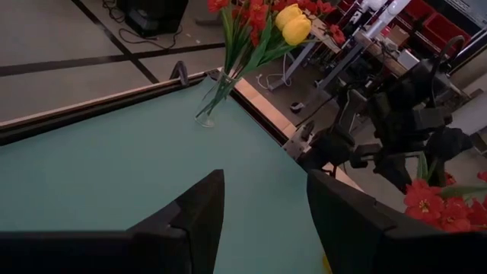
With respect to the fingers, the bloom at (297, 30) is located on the right.
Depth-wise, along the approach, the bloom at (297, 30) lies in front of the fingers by 31.5 centimetres.
